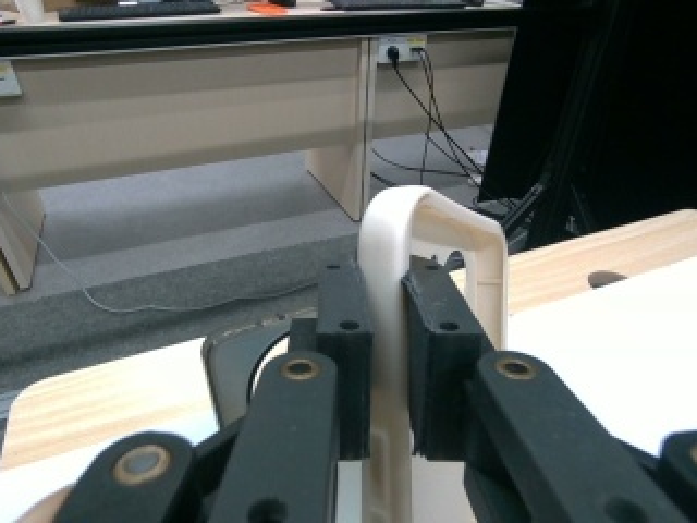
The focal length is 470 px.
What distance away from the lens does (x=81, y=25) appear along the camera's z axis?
0.800 m

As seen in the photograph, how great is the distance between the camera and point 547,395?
0.212 ft

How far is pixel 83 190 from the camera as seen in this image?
82.19 inches

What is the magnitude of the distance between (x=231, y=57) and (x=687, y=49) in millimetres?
1155

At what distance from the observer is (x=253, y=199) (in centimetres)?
203.6

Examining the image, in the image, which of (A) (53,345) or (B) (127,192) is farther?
(B) (127,192)

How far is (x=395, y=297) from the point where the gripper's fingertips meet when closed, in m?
0.013

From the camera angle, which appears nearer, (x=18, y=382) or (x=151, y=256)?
(x=18, y=382)

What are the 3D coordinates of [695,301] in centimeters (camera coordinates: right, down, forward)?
(31.7, 3.7, 43.5)

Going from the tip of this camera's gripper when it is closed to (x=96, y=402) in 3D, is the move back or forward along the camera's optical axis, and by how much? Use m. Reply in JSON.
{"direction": "forward", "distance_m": 0.242}

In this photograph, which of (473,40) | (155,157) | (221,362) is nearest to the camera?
(221,362)

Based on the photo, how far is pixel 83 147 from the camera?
1366mm

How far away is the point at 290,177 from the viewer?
221.5 cm

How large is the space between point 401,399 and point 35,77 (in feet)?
4.896

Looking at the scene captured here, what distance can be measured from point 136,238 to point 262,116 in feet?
2.296

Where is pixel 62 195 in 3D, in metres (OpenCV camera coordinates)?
(-1.260, -0.292, 2.043)

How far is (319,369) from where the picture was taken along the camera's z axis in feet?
0.232

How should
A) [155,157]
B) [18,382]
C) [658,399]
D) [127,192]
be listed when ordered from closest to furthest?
1. [658,399]
2. [18,382]
3. [155,157]
4. [127,192]

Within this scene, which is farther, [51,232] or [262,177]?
[262,177]

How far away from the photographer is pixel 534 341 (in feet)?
1.277

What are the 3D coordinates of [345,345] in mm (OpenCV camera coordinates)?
(-1, 14, 78)

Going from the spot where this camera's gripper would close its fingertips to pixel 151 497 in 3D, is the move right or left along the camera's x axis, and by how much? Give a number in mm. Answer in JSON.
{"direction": "left", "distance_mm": 28}

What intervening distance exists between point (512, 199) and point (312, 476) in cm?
166.2

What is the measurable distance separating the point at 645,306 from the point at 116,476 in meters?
0.479

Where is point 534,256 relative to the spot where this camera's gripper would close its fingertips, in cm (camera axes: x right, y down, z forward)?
(19.9, -1.4, 41.5)

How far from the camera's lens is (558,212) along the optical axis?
4.859ft

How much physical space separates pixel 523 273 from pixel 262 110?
1.208 meters
